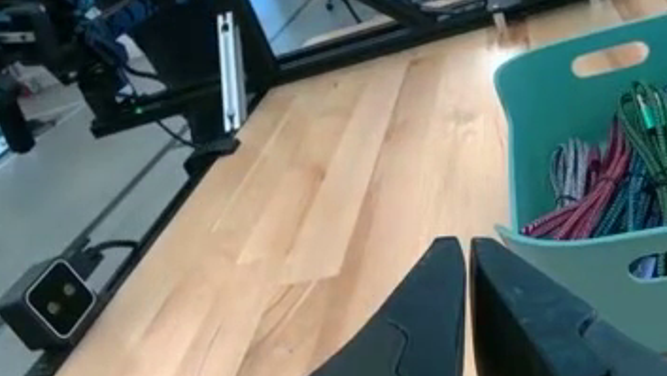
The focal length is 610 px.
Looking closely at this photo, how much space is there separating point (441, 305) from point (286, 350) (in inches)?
11.84

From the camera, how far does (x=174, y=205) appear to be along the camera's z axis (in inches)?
24.12

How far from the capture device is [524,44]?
615 millimetres

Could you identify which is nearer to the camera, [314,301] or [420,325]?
[420,325]

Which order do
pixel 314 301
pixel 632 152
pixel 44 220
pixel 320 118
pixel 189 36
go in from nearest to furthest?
pixel 632 152 → pixel 314 301 → pixel 320 118 → pixel 189 36 → pixel 44 220

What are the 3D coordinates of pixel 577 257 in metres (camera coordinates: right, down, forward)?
(0.092, 0.027, 0.225)

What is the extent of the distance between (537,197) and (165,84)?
2.251 ft

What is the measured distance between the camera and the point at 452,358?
65 mm

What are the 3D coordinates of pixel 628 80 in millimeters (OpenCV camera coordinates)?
(185, -68, 366)

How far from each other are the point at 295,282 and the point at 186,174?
300 mm

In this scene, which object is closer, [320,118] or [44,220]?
[320,118]

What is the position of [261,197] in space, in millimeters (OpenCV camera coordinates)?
(-60, 8, 548)

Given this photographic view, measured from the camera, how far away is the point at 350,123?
2.015 feet

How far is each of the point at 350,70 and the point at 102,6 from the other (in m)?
0.34

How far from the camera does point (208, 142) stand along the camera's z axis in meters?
0.70

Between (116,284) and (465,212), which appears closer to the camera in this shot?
(465,212)

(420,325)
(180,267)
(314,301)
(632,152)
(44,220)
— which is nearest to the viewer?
(420,325)

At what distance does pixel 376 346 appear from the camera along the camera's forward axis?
2.66 inches

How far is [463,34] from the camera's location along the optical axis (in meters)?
0.71

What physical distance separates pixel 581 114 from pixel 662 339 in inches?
7.02

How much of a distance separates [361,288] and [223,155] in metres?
0.33

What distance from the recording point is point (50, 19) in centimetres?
78.8

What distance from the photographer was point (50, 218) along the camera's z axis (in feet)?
11.11
